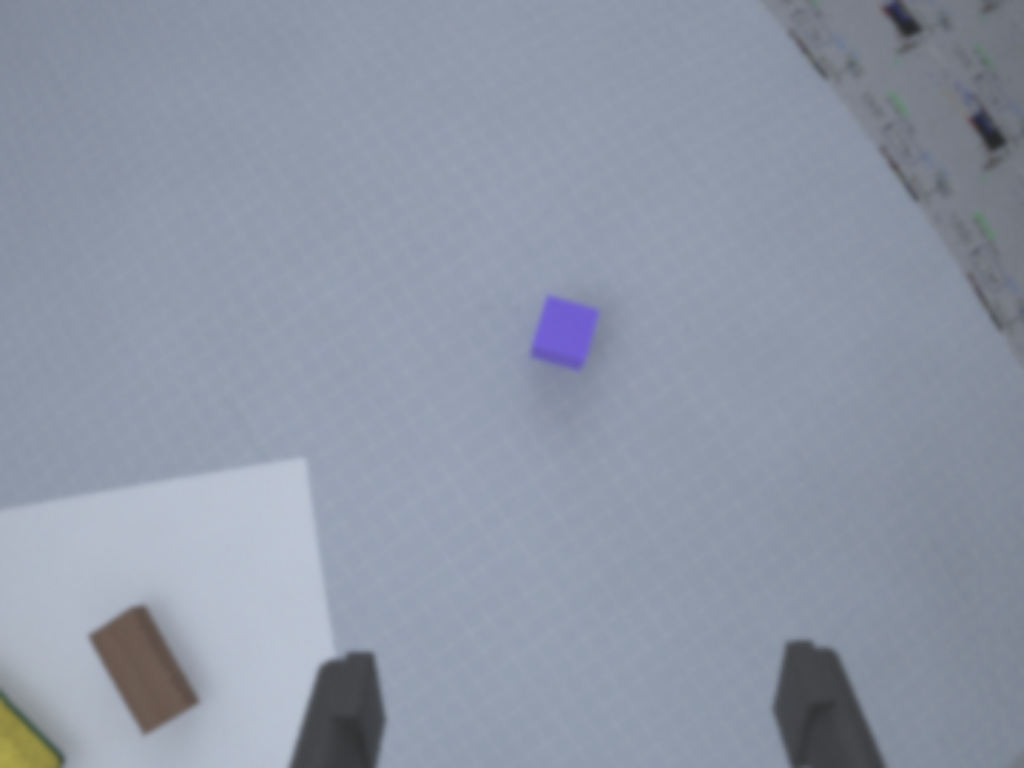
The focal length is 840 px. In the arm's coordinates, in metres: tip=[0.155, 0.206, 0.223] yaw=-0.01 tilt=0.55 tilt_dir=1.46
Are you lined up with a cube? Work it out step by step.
Cube: at (564, 334)
Going straight down, the gripper lands at: (532, 598)
Gap right in the picture ≈ 0.014 m
Gap up in the picture ≈ 0.111 m
Picture right, in the arm's axes = (cos(yaw), sin(yaw)) = (cos(-0.01), sin(-0.01)) = (1.000, -0.010)
Picture up, in the arm's axes = (-sin(yaw), cos(yaw)) = (0.010, 1.000)
Move = gap right × picture right + gap up × picture up = 0.014 × (1.000, -0.010) + 0.111 × (0.010, 1.000) = (0.015, 0.111) m
Goal = tip + move = (0.155, 0.206) + (0.015, 0.111) = (0.170, 0.317) m
Length of the move = √(0.015² + 0.111²) = 0.112 m
Lined up (within 0.02 m)? 0.112 ≥ 0.02, so no
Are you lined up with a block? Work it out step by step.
Block: at (143, 669)
Going straight down, the gripper lands at: (532, 598)
Gap right in the picture ≈ -0.173 m
Gap up in the picture ≈ -0.030 m
Picture right, in the arm's axes = (cos(yaw), sin(yaw)) = (cos(-0.01), sin(-0.01)) = (1.000, -0.010)
Picture up, in the arm's axes = (-sin(yaw), cos(yaw)) = (0.010, 1.000)
Move = gap right × picture right + gap up × picture up = -0.173 × (1.000, -0.010) + (-0.030) × (0.010, 1.000) = (-0.173, -0.028) m
Goal = tip + move = (0.155, 0.206) + (-0.173, -0.028) = (-0.018, 0.178) m
Length of the move = √((-0.173)² + (-0.028)²) = 0.175 m
Lined up (within 0.02 m)? 0.175 ≥ 0.02, so no
